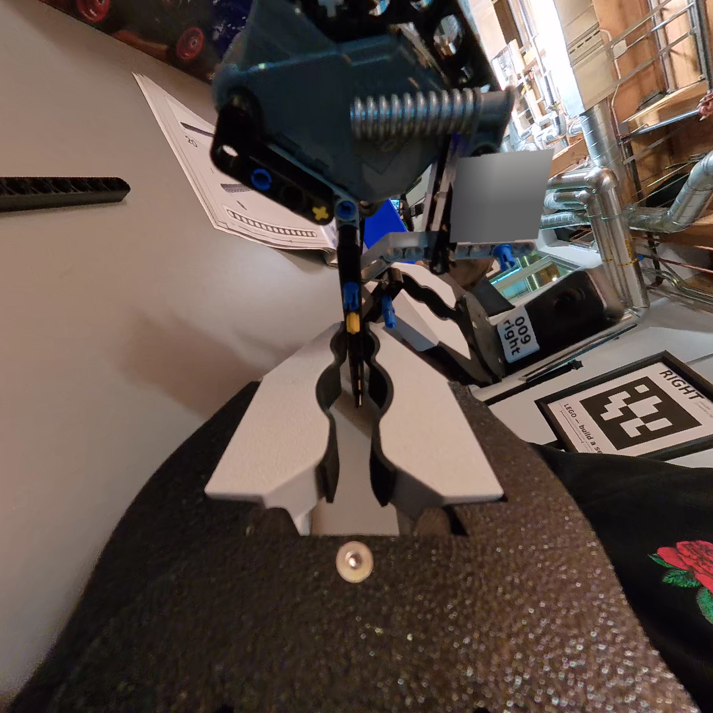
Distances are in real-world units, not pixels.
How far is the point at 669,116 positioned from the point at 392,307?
419.2cm

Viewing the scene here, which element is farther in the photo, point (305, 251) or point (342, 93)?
point (305, 251)

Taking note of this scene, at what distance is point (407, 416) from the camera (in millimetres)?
83

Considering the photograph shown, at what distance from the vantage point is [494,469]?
0.070 m

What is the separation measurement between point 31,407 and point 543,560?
0.133m

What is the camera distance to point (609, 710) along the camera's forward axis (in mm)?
37

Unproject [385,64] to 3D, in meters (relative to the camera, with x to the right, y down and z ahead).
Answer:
(0.007, -0.068, 0.069)

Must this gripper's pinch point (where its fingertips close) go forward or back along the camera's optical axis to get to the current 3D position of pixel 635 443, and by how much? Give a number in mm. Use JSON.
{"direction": "forward", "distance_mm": 496}

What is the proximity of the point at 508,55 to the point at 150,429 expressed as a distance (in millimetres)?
5645

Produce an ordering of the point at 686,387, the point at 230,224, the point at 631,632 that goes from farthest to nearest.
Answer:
1. the point at 686,387
2. the point at 230,224
3. the point at 631,632

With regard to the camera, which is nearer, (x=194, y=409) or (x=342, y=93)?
(x=342, y=93)

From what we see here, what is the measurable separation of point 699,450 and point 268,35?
89.7 centimetres

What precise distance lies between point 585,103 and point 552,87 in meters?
0.747

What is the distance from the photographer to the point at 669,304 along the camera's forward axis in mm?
3332

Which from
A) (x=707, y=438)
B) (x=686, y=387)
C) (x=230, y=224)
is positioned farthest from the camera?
(x=686, y=387)

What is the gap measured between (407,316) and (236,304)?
0.107 meters

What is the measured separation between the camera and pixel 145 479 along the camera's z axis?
0.102 meters

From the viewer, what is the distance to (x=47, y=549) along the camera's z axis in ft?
0.251

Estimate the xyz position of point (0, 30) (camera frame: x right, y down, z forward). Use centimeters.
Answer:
(-16.2, -14.8, 13.6)

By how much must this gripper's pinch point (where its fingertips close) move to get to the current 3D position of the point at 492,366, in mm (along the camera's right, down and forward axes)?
(103, 22, 74)

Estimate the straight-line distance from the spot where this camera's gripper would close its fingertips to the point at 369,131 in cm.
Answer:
8.8

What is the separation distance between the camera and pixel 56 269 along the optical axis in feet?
0.359

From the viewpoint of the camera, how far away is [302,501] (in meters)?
0.069

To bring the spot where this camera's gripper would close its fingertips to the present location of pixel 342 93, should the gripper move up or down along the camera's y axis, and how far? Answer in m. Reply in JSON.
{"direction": "up", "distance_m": 0.049}

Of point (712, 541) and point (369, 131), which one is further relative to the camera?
point (712, 541)

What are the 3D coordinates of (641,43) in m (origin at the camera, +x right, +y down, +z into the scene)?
(2.599, -2.857, 2.731)

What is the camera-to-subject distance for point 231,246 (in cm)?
21.7
